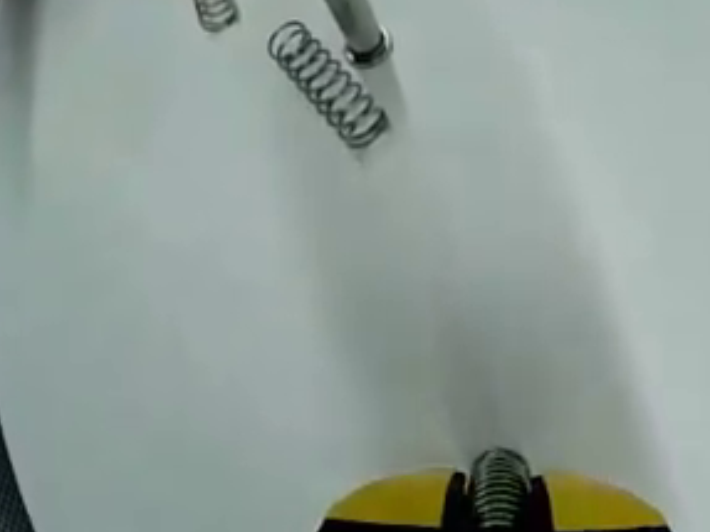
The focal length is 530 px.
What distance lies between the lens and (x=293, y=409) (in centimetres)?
16.1

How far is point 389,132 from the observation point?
6.45 inches

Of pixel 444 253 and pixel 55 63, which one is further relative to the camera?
pixel 55 63

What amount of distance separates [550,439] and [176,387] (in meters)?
0.12

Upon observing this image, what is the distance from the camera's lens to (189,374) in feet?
0.57

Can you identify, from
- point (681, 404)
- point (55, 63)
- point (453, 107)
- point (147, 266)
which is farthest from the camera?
point (55, 63)

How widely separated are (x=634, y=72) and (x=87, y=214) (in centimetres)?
21.2

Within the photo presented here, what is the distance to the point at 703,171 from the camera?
0.13 metres

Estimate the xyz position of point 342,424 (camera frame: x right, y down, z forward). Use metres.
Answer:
(-0.005, 0.048, 0.156)

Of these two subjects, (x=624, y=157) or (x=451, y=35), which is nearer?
(x=624, y=157)

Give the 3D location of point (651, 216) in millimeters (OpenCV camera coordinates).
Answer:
(88, -15, 138)

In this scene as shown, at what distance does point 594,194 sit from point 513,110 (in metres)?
0.04

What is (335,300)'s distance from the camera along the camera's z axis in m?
0.16

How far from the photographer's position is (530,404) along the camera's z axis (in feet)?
0.46

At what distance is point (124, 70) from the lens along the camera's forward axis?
8.00 inches

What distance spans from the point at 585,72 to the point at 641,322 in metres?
0.08

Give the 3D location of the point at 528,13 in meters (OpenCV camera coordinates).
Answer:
(0.056, -0.087, 0.157)

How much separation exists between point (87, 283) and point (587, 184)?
18.7 centimetres

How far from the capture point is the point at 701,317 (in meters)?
0.13

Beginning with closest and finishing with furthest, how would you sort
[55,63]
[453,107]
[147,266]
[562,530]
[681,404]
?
[562,530] < [681,404] < [453,107] < [147,266] < [55,63]

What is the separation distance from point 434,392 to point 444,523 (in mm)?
64

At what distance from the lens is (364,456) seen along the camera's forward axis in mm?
152

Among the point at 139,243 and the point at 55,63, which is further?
the point at 55,63
